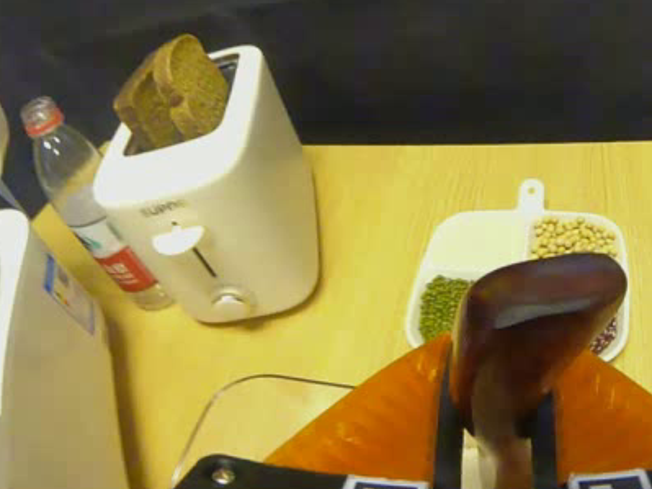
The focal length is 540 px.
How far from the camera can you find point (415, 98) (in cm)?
57.7

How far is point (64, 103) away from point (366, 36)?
0.52 metres

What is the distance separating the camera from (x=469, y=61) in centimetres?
52.0

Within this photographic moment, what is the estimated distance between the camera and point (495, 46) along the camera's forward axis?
19.60 inches

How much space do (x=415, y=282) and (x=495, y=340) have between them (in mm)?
306

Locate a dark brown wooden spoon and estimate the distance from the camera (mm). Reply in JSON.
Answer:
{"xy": [523, 336], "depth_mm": 86}

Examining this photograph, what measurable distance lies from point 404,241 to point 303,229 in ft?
0.28

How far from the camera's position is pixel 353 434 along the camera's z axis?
107 millimetres

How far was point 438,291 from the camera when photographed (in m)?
0.38

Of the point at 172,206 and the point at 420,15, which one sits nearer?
the point at 172,206

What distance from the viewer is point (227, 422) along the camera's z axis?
1.213ft

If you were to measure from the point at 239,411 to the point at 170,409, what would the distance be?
2.53 inches

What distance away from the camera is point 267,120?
41.0 cm

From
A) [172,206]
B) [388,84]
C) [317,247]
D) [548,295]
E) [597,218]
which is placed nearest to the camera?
[548,295]

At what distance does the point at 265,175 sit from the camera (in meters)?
0.37

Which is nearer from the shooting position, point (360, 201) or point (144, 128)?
point (144, 128)

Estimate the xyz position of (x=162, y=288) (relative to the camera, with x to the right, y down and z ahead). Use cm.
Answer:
(-14.7, 5.0, 45.4)

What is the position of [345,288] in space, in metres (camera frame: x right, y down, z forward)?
(0.015, 0.041, 0.429)
